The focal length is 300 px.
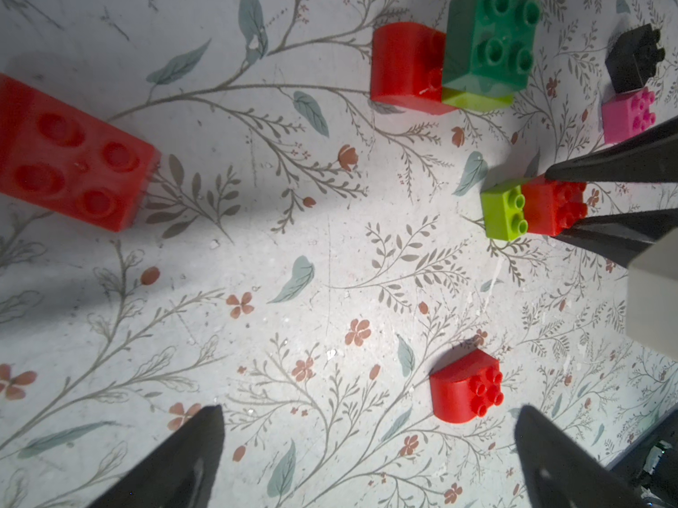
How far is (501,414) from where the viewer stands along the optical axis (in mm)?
247

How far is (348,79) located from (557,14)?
17.5 cm

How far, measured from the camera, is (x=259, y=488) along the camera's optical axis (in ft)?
0.567

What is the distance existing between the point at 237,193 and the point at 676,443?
0.663 m

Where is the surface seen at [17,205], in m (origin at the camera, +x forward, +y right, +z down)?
(0.118, -0.114, -0.016)

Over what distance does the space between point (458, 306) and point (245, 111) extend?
0.173 meters

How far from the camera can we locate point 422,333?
0.655 ft

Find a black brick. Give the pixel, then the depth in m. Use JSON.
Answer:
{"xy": [634, 57], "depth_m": 0.213}

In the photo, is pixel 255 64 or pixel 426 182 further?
pixel 426 182

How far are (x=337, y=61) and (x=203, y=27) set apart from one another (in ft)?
0.194

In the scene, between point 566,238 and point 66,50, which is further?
point 566,238

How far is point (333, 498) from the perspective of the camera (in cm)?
19.3

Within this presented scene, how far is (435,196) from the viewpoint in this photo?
0.609 feet

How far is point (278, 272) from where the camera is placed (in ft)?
0.514

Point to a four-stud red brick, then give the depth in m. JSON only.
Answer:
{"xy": [55, 156], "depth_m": 0.104}

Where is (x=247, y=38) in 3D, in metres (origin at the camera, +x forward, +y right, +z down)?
(0.134, -0.039, -0.088)

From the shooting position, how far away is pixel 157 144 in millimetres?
130

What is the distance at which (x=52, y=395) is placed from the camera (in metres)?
0.132

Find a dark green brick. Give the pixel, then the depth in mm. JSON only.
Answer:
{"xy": [490, 36], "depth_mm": 114}

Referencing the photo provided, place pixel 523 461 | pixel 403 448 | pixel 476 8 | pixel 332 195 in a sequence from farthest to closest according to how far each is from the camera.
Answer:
pixel 403 448 > pixel 332 195 > pixel 476 8 > pixel 523 461
